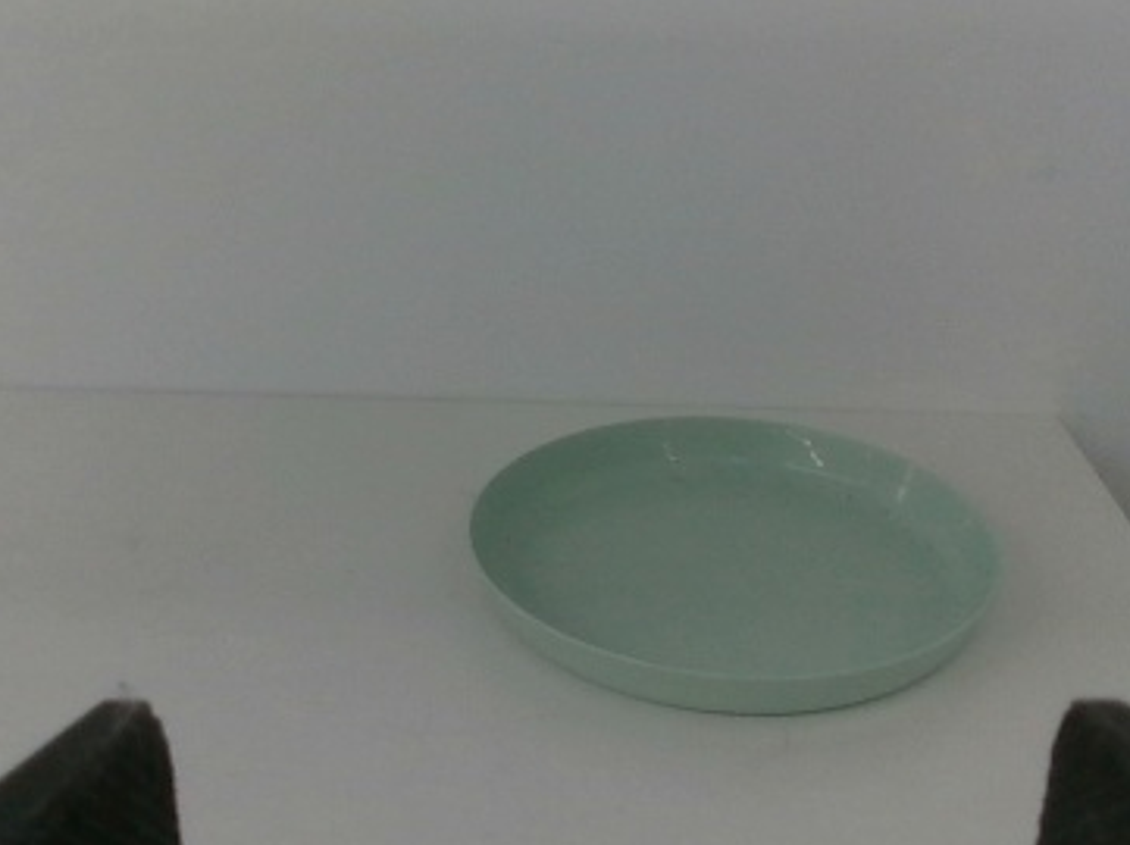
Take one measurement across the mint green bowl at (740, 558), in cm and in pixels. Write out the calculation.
True span ≈ 18.1 cm
Edges: (480, 566), (996, 566)
Span in pixels = 996 - 480 = 516 px
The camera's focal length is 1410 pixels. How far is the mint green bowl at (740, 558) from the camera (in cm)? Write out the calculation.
Distance = focal length · true span / span in pixels = 1410 · 18.1 / 516 = 49.5 cm
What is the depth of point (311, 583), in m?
0.496
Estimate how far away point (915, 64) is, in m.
0.591
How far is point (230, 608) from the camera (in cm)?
48.0
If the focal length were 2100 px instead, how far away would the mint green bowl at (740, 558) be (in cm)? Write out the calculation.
Distance = focal length · true span / span in pixels = 2100 · 18.1 / 516 = 73.7 cm
